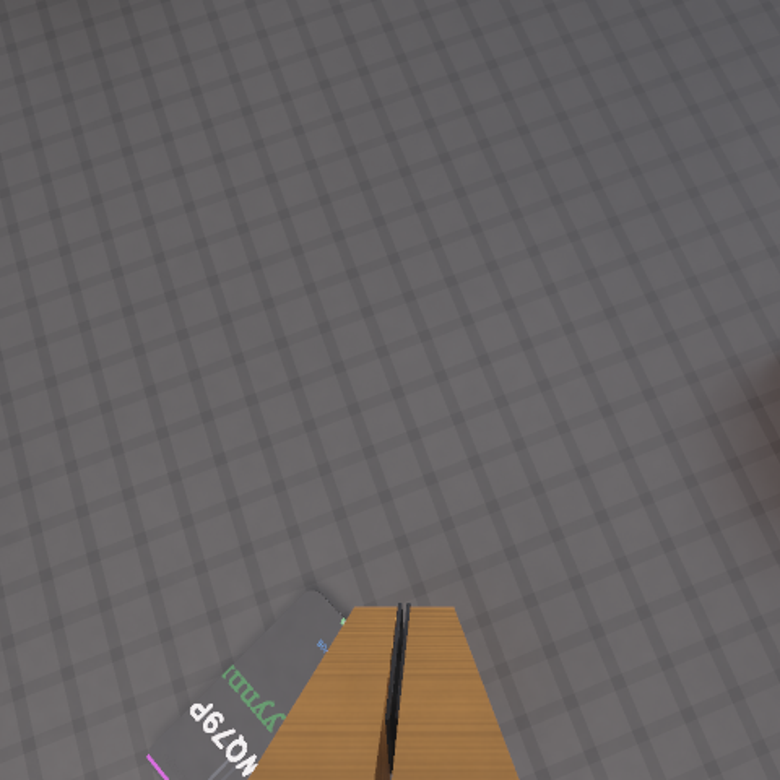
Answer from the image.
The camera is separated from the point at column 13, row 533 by 18 cm.
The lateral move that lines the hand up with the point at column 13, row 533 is 10 cm left.
